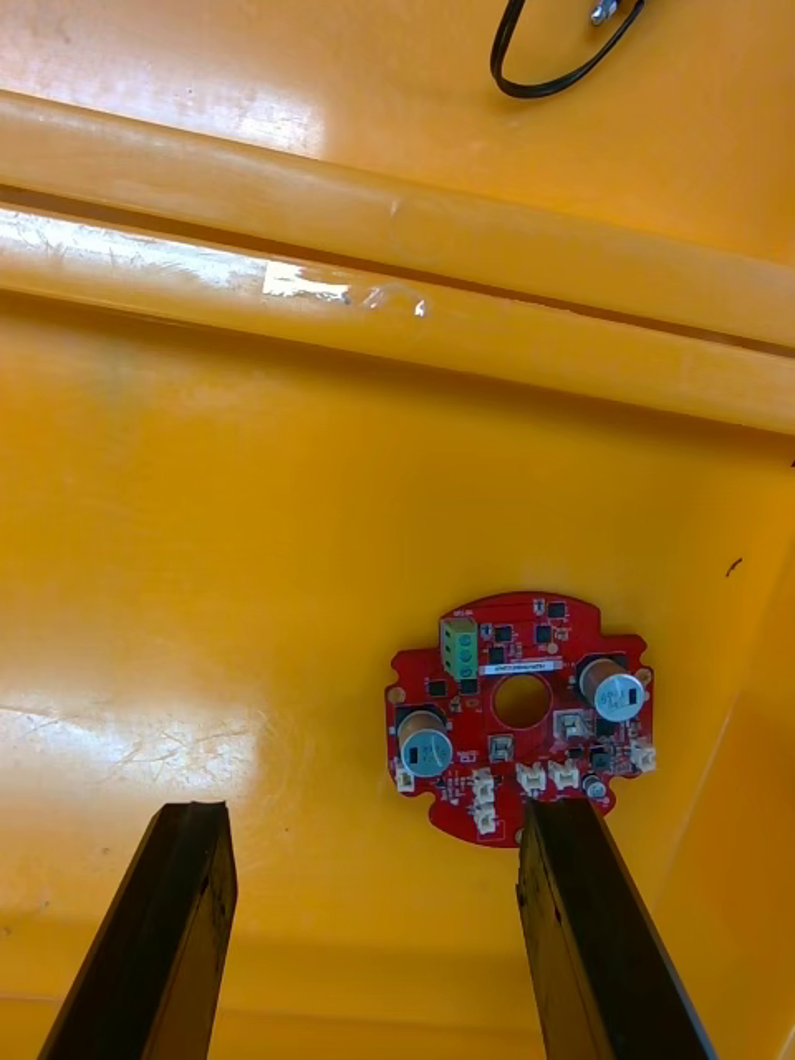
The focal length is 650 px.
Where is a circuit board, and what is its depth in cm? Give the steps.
Position in the image: (519, 714)
Edges: (386, 722), (651, 716)
Size in pixels = √((651 − 386)² + (722 − 716)²) = 265 px
Actual size ≈ 9.1 cm
Depth = focal length × actual size ÷ size in pixels = 650 × 9.1 ÷ 265 = 22.3 cm
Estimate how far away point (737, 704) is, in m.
0.231
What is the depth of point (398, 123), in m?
0.173
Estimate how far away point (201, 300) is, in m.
0.123
